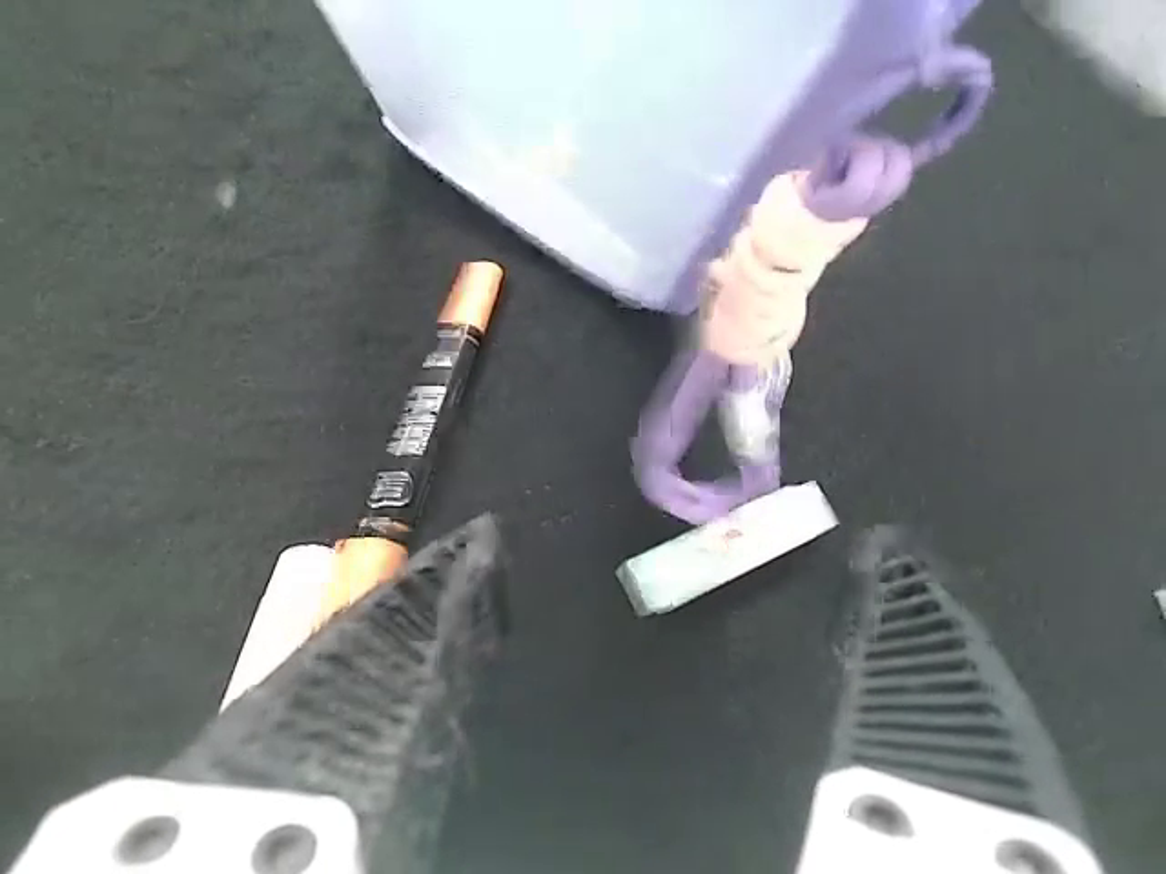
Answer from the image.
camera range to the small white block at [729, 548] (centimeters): 23.7
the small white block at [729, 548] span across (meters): 0.017
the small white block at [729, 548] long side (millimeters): 68
